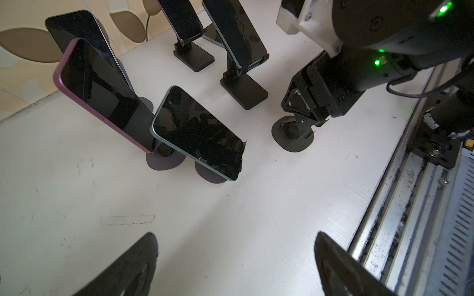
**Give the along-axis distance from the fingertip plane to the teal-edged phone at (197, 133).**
5.8 in or so.

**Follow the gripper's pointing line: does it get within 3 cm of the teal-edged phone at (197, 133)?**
no

